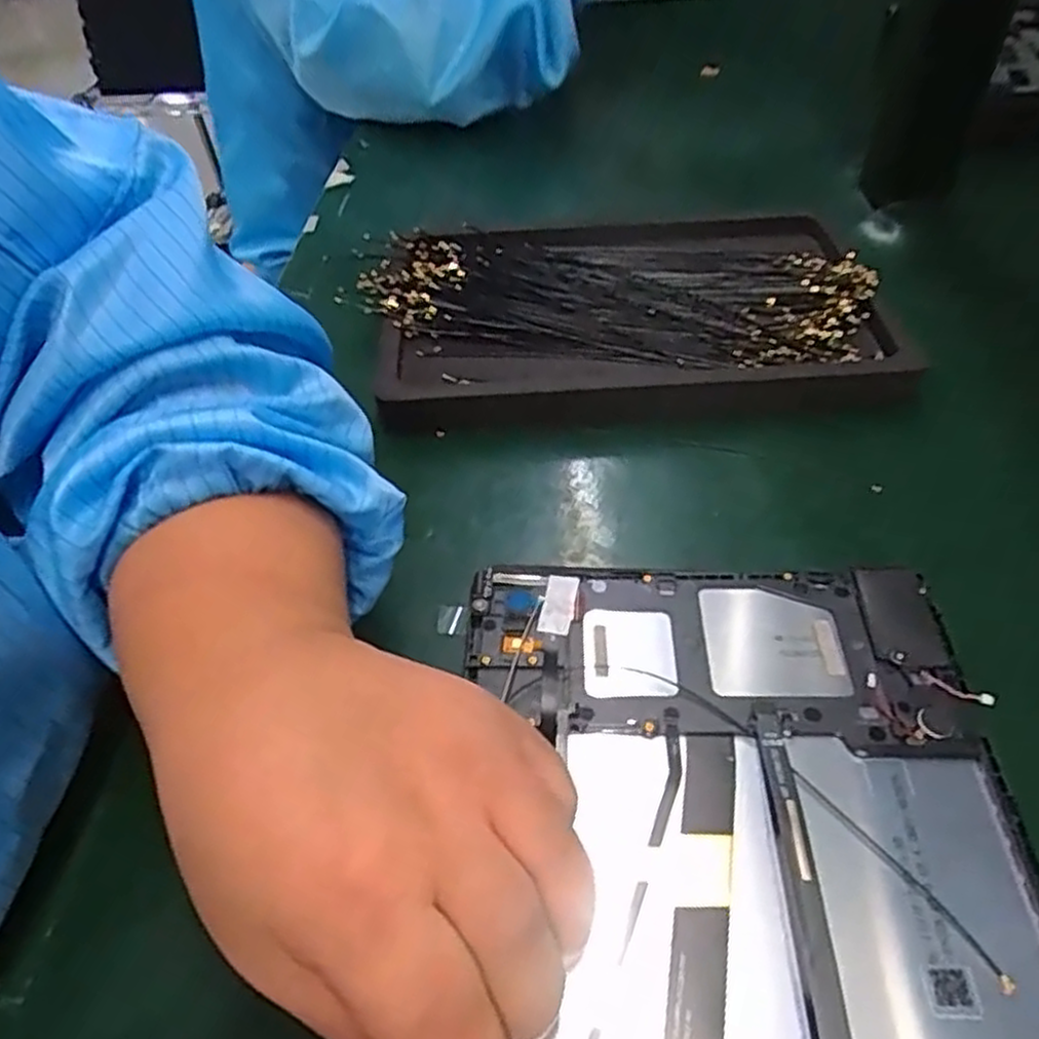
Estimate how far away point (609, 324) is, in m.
0.377
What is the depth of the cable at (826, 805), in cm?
21.0
